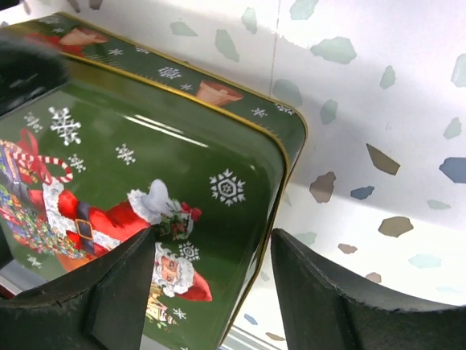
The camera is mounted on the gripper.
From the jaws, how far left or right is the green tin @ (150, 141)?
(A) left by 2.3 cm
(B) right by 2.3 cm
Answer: (A) left by 2.3 cm
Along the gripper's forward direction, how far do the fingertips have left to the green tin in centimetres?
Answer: 1.2 cm
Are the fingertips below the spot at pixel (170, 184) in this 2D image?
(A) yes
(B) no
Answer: (A) yes
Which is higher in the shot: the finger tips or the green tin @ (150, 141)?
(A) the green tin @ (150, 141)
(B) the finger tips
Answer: (A) the green tin @ (150, 141)
